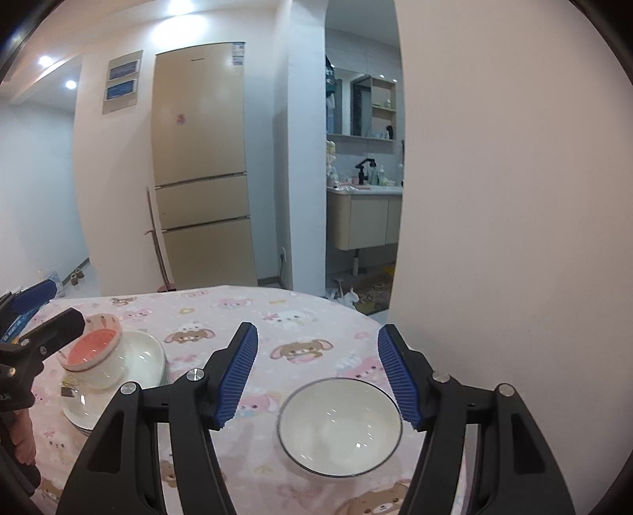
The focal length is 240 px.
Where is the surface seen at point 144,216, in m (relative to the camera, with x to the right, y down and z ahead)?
(-1.267, -0.353, 1.459)

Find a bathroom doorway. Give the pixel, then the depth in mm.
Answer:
(362, 178), 1923 mm

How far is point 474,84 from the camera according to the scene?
9.84 inches

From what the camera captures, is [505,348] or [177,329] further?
[177,329]

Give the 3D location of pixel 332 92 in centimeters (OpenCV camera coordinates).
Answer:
(11.5, -112.7, 130.1)

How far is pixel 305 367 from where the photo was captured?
0.33m

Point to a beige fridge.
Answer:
[202, 166]

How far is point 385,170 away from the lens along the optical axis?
2.00 m

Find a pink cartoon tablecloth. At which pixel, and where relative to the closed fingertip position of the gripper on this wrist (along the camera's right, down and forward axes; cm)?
(277, 317), offset (-7.3, 6.4, 32.7)

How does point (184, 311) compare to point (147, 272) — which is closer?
point (184, 311)

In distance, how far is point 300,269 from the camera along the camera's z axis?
5.359 ft

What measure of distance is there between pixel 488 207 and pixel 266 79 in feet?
6.04

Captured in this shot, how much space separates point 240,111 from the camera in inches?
41.68

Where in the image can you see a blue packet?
[28, 305]

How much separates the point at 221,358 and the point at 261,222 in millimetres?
1867

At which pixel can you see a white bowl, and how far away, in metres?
(139,358), 0.294 metres

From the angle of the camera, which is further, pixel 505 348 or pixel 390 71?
pixel 390 71

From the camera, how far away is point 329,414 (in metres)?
0.22

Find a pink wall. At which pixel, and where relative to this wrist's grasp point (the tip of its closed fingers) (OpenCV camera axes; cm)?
[514,198], offset (29.0, -13.3, 12.7)

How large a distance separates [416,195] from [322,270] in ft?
4.12

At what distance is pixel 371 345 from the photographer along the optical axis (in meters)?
0.38

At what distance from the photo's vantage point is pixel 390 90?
5.640 feet

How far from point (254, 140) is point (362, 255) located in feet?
4.58
